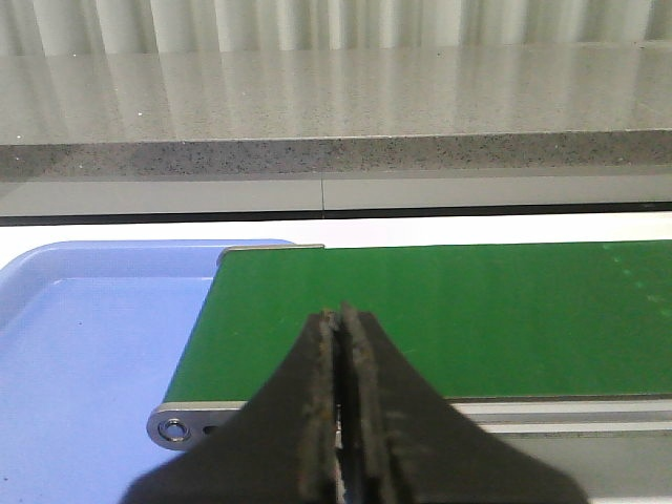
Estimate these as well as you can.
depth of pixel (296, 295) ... 33.1 centimetres
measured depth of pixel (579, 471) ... 27.4 centimetres
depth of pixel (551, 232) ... 53.4 centimetres
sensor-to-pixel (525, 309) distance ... 30.9 centimetres
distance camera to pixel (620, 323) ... 29.4 centimetres
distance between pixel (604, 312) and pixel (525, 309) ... 4.4 centimetres
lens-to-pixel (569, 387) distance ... 25.4 centimetres
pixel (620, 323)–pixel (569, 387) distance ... 6.6 centimetres
